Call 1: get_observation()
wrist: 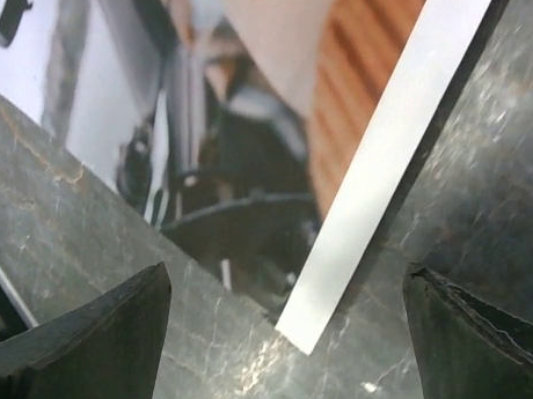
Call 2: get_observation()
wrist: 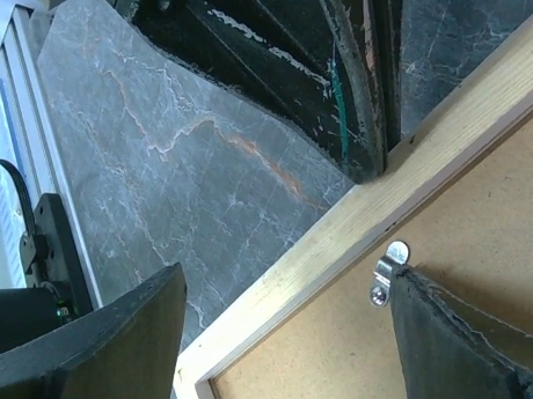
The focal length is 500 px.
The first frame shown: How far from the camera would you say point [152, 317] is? 131mm
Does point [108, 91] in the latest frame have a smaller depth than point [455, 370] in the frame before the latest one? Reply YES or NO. NO
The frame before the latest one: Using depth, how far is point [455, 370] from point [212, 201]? 116mm
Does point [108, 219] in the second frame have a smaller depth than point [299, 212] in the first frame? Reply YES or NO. NO
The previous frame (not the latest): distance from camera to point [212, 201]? 196mm
